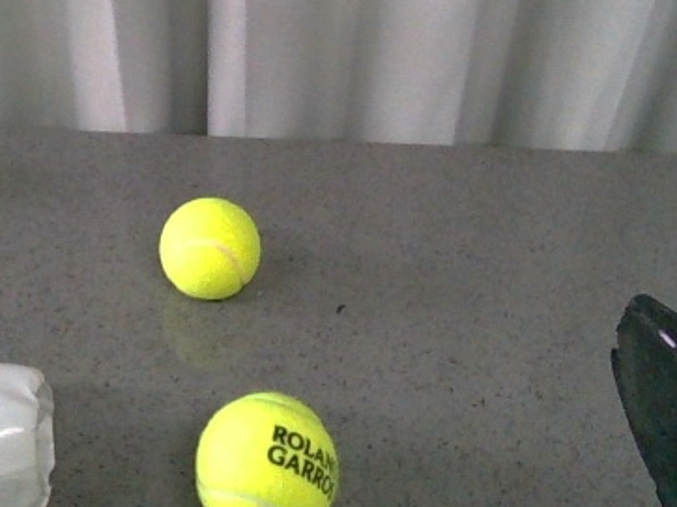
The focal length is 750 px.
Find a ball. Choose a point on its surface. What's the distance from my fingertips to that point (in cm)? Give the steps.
Where the fingertips would meet: at (289, 311), depth ≈ 10.0 cm
Ball: at (264, 451), depth ≈ 33.8 cm
Ahead = object depth - fingertip depth = 33.8 - 10.0 = 23.8 cm
Right of the fingertips ≈ 0.8 cm
Down from the fingertips ≈ 11.8 cm
Total distance = sqrt(ahead^2 + right^2 + down^2) = sqrt(23.8^2 + 0.8^2 + 11.8^2) = 26.6 cm
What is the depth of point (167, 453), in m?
0.41
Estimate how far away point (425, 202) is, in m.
0.64
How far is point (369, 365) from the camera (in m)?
0.47
